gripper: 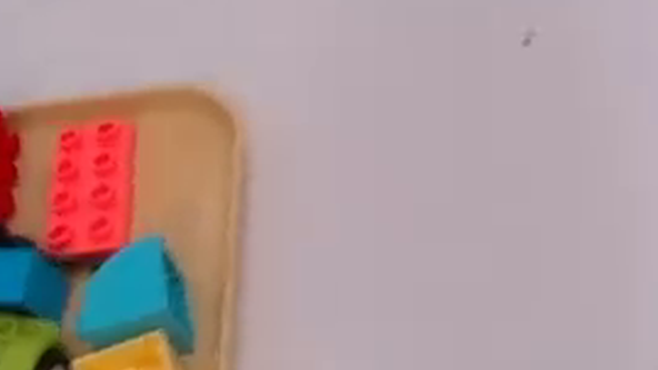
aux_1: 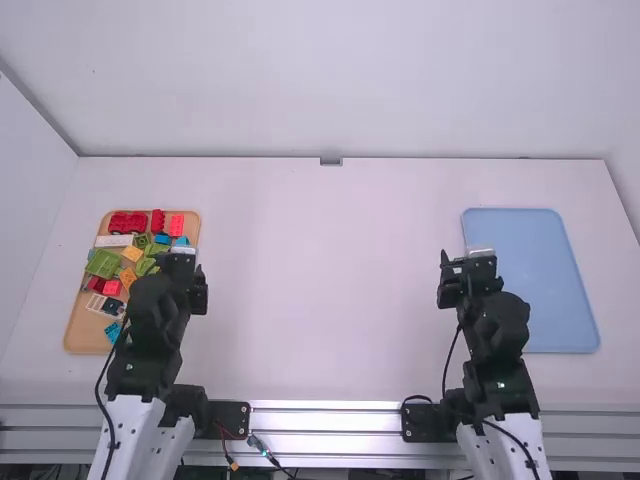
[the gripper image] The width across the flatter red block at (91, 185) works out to 3.6 cm.
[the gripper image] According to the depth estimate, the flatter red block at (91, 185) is 38.0 cm from the camera.
